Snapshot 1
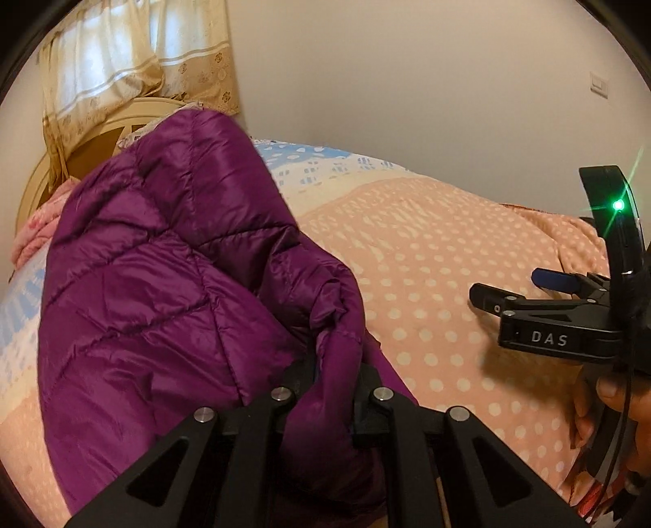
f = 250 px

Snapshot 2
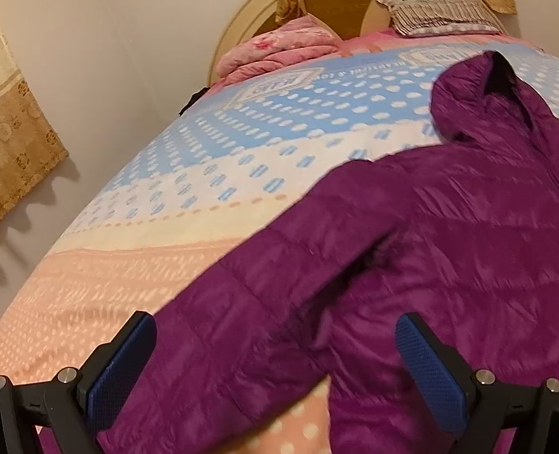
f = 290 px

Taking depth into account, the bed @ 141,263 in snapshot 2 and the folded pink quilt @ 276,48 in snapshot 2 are 114.7cm apart.
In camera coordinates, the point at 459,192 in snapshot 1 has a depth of 37.8cm.
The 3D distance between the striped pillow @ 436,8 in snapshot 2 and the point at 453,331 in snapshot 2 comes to 153.6cm.
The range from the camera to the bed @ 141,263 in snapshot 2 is 33.1cm.
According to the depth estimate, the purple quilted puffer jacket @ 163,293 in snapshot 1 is 13.1cm from the camera.
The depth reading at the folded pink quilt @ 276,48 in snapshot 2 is 110.1cm.
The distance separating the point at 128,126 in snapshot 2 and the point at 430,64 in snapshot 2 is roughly 182.1cm.
